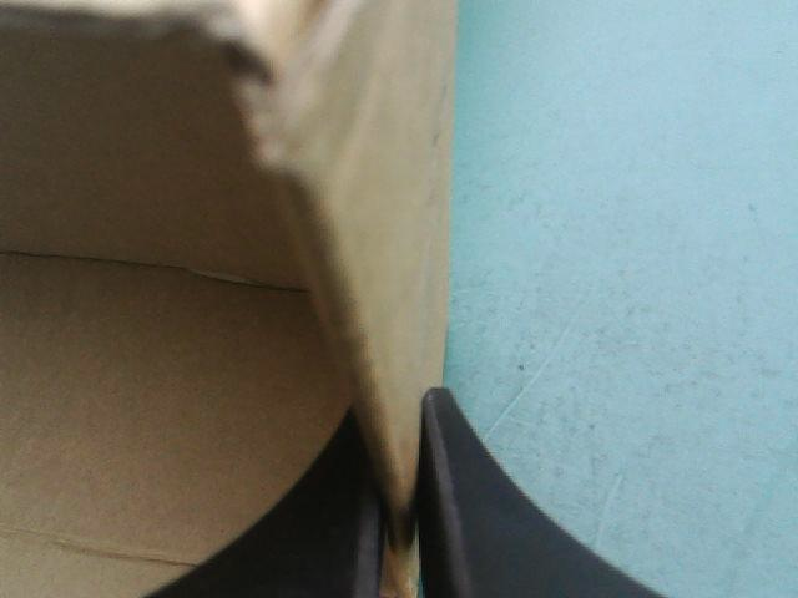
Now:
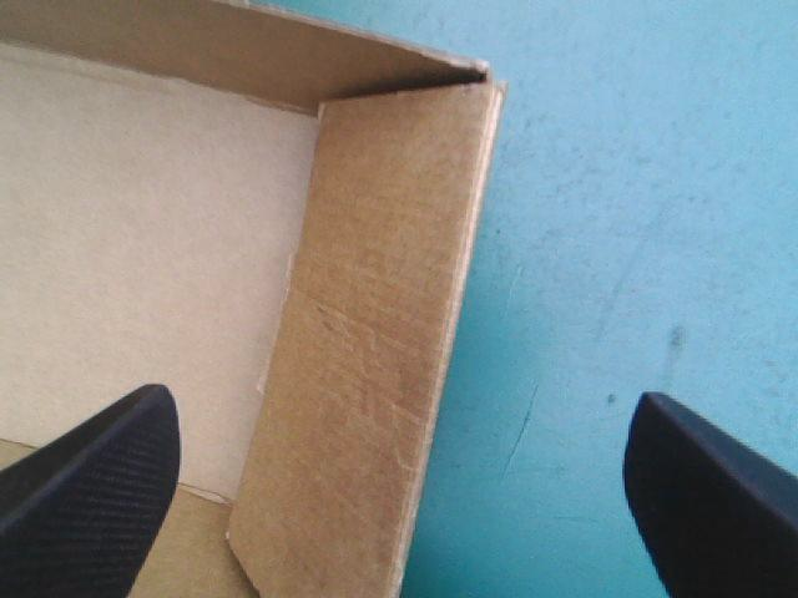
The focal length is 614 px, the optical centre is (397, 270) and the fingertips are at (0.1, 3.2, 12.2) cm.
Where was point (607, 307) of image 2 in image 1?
[738, 552]
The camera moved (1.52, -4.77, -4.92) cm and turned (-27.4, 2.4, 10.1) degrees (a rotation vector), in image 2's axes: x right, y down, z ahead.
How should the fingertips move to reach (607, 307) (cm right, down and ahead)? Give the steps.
Match in image 1: (738, 552)
Lens distortion: small
Without the rotation = (738, 552) rotated by (27.4, -2.4, -10.1) degrees = (698, 185)
Disparity in y = 185 - 307 = -122 px
Pixels from centre = 185 - 270 = -85 px
Depth = (focal length * move down - pixels from centre * move ahead) / disparity = (614 * (-4.77) - (-85) * (-4.92)) / (-122) = (-2928.78 - 418.2) / (-122) = -3346.98 / (-122) = 27.4 cm
Right of the camera = (x - centre x) * depth / focal length = (607 - 397) * 27.4 / 614 = 9.4 cm
Down from the camera = (y - centre y) * depth / focal length = (307 - 270) * 27.4 / 614 = 1.7 cm
From the fingertips = (right, down, depth) - fingertips = (9.4, 1.7, 27.4) - (0.1, 3.2, 12.2) = (9.3, -1.5, 15.2) cm
If I closed now, would that point be between the fingertips? no
